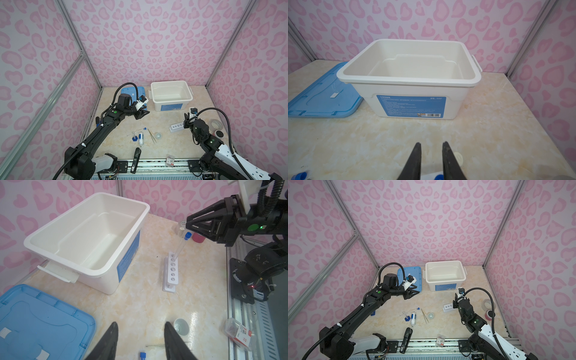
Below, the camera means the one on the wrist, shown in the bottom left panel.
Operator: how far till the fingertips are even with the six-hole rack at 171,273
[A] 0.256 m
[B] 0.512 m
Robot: A
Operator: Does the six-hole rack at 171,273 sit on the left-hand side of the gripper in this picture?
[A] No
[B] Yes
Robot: A
